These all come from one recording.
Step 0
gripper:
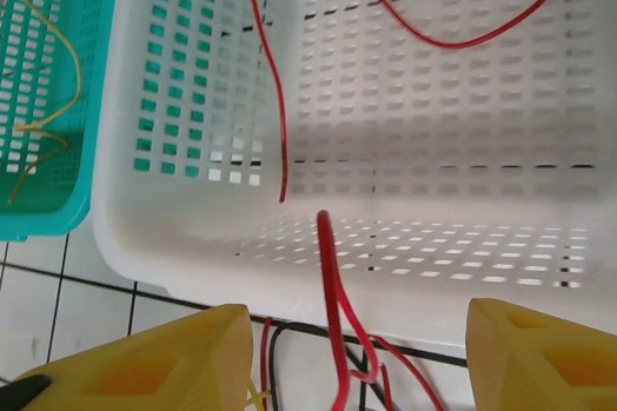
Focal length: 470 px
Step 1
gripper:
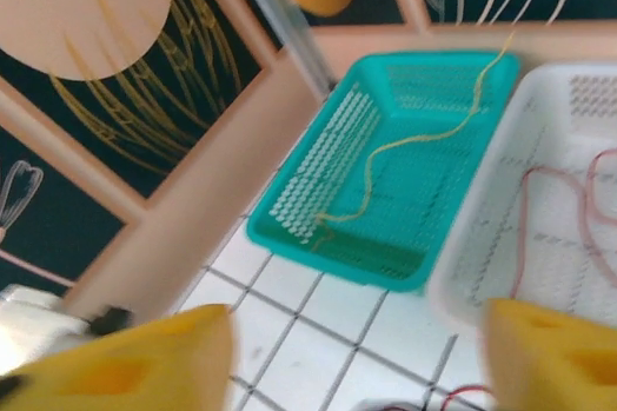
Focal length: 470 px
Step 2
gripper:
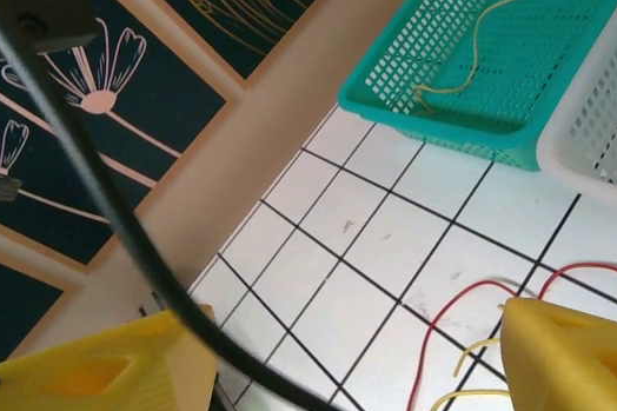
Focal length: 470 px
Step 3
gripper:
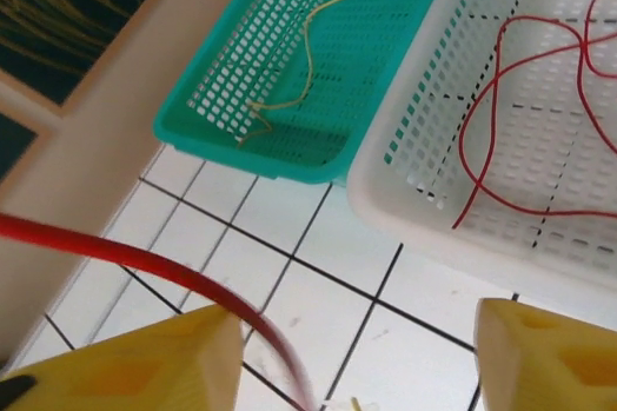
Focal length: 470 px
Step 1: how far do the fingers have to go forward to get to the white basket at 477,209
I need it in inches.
About 13.2 inches
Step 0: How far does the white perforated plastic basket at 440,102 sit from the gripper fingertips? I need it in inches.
About 7.1 inches
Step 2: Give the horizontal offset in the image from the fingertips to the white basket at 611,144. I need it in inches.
Right by 8.9 inches
